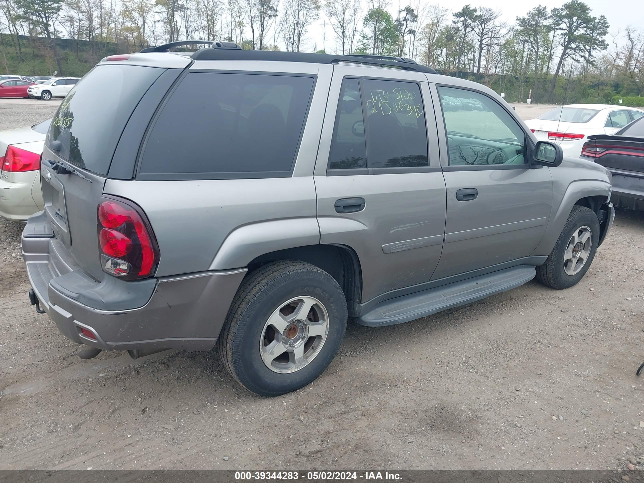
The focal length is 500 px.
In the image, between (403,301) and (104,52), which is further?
(104,52)

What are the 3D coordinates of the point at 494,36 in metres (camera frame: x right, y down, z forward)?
(16.74, -19.95, 48.44)

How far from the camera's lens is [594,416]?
9.64 feet

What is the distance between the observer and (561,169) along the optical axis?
14.0ft

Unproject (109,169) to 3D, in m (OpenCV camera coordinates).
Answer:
(-1.03, -0.35, 2.43)

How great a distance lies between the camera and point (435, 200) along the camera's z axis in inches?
133

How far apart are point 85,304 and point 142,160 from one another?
758 mm

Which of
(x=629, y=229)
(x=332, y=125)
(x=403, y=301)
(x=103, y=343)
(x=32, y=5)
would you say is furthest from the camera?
(x=32, y=5)

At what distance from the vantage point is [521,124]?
4066 mm

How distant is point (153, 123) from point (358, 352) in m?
2.12

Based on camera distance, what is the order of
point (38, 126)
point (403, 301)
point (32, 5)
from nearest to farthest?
point (403, 301), point (38, 126), point (32, 5)

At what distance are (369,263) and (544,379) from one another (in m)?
1.42

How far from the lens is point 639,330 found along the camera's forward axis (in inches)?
161

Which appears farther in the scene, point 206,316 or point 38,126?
point 38,126

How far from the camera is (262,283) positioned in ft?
8.97

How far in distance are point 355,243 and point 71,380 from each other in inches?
78.4

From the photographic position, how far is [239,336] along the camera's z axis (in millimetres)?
2717

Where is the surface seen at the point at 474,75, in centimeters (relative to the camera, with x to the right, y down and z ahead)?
(1449, -1570, 4722)

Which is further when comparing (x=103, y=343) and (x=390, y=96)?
(x=390, y=96)

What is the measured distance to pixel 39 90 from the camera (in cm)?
2872

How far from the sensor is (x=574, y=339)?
3.89 meters

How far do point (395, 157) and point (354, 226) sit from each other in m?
0.60

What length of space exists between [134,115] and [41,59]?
185ft
